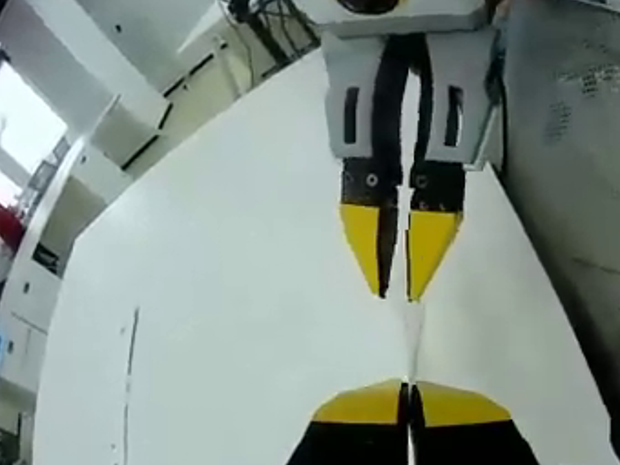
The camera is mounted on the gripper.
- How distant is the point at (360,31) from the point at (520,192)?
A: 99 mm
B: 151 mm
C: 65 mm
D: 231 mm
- D
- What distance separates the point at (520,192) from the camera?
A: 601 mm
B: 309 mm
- B
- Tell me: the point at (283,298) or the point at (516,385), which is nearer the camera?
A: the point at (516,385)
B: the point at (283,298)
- A
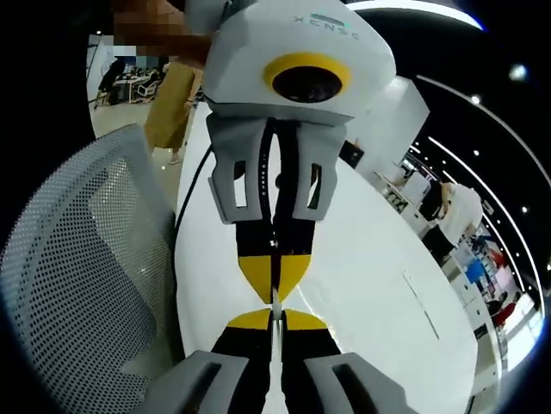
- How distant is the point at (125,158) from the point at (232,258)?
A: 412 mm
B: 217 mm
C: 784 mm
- B
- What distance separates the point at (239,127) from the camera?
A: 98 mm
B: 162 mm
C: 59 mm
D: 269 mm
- A
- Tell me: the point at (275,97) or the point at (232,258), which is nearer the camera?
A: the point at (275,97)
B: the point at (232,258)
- A
